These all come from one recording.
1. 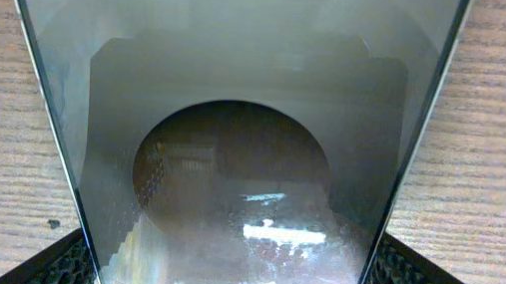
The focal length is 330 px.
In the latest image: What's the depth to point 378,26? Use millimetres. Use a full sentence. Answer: Relative to the camera, point 378,26 sits at a depth of 80 millimeters.
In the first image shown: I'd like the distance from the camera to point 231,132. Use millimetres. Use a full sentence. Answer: Point 231,132 appears at a camera distance of 90 millimeters.
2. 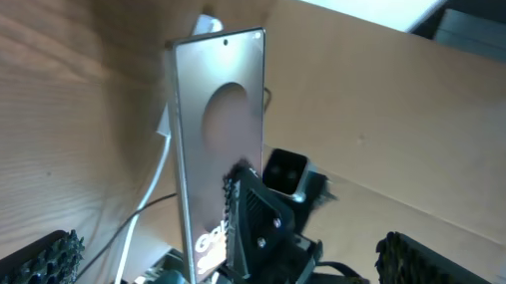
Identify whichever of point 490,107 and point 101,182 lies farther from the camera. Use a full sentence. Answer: Comparing point 101,182 and point 490,107, the more distant object is point 490,107.
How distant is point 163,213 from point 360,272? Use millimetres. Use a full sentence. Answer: Between point 360,272 and point 163,213, the distance is 535 millimeters.
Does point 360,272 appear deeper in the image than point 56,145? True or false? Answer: True.
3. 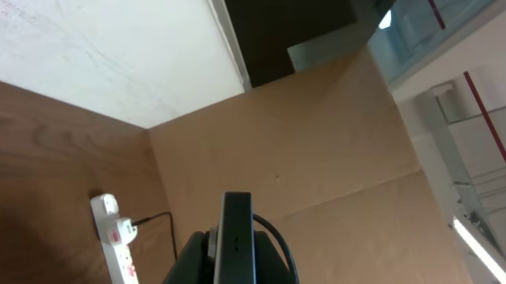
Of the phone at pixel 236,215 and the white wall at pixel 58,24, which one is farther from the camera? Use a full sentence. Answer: Measured from the camera, the farther of the white wall at pixel 58,24 and the phone at pixel 236,215 is the white wall.
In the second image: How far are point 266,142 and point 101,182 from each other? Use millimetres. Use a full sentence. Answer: Point 266,142 and point 101,182 sit about 550 millimeters from each other.
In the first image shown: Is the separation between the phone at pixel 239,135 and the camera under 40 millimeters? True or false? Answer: False.
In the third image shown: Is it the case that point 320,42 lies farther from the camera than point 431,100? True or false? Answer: False.
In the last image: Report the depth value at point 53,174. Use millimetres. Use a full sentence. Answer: The depth of point 53,174 is 545 millimeters.
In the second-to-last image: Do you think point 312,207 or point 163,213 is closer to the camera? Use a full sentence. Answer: Depth-wise, of point 312,207 and point 163,213, the nearer is point 312,207.
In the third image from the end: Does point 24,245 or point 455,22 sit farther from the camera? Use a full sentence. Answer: Between point 24,245 and point 455,22, the one lying at greater depth is point 24,245.
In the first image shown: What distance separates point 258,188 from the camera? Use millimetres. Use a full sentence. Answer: From the lens, point 258,188 is about 96 millimeters away.
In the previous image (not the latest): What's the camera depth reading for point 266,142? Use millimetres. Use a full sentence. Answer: The distance between the lens and point 266,142 is 914 millimeters.
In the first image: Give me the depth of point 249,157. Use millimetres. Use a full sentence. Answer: The distance from the camera to point 249,157 comes out to 93 millimeters.
